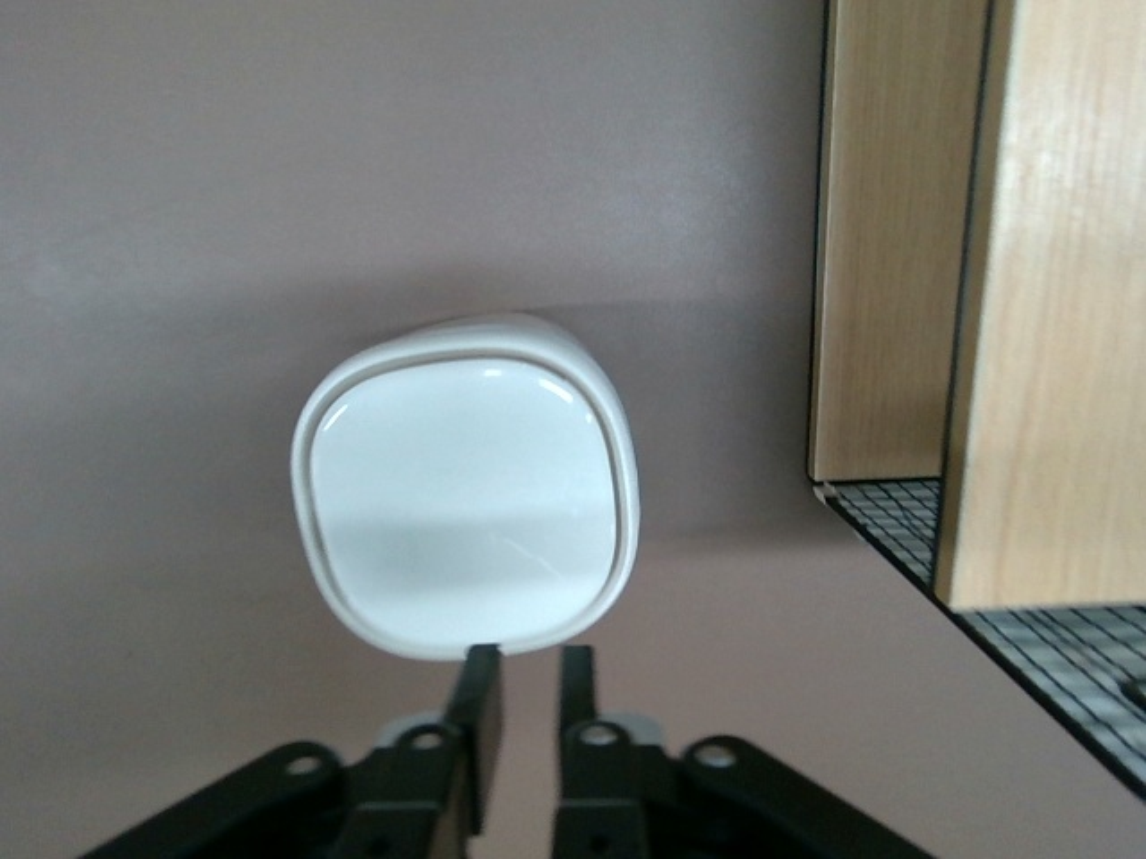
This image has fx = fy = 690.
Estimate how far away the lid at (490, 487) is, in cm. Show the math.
Actual size ≈ 13.1 cm
Opposite edges: (300, 520), (635, 462)
Size in the image = √((635 - 300)² + (520 - 462)²) = 340 px
Distance = focal length × actual size / size in the image = 690 × 13.1 / 340 = 26.6 cm
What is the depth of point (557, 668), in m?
0.453
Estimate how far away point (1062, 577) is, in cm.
25.1
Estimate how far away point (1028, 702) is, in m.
0.459
